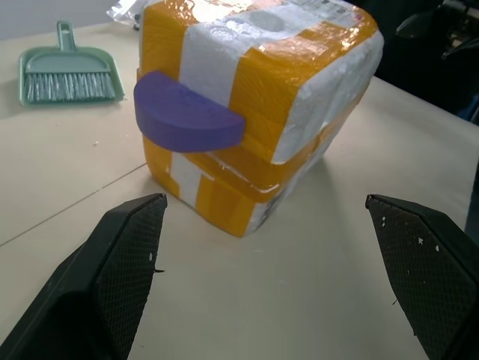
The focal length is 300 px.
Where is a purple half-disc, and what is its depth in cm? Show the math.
Position in the image: (188, 112)
Edge pixels: (134, 95), (230, 146)
Apparent size = √((230 − 134)² + (146 − 95)²) = 109 px
Actual size ≈ 7.8 cm
Distance = focal length × actual size / apparent size = 300 × 7.8 / 109 = 21.5 cm
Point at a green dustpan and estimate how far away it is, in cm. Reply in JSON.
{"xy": [63, 75], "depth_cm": 41.6}
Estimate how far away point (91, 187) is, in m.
0.32
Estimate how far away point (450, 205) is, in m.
0.44
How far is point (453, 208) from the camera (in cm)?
43.4
